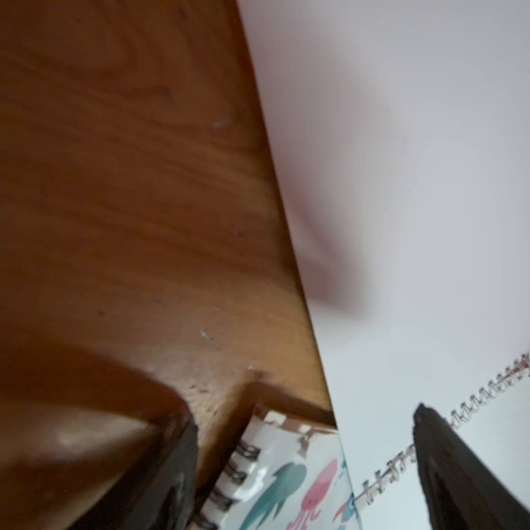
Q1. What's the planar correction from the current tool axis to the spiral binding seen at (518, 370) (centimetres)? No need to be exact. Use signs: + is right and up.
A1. (+19, -10)

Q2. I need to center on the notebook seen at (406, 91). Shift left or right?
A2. right

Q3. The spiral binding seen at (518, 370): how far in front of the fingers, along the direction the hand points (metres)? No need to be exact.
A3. 0.12

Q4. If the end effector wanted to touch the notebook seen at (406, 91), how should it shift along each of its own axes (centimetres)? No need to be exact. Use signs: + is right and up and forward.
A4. (+4, +9, +6)

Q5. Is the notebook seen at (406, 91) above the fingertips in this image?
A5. yes

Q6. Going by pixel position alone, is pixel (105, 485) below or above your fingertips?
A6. below

